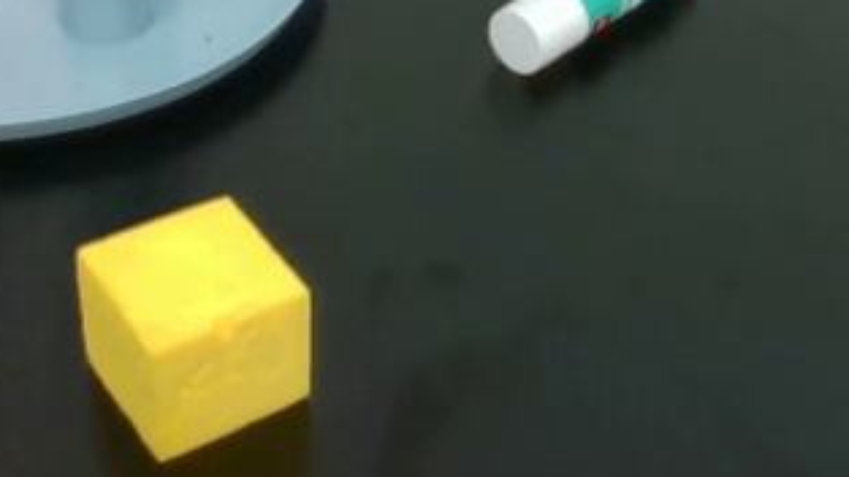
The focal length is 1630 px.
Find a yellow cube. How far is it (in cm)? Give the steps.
Location: (196, 323)
Edge pixels: (153, 221), (244, 430)
Apparent span = √((244 - 153)² + (430 - 221)²) = 228 px
True span ≈ 4.8 cm
Depth = focal length × true span / apparent span = 1630 × 4.8 / 228 = 34.3 cm
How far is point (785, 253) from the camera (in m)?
0.42
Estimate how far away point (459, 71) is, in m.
0.46
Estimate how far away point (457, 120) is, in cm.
44.2
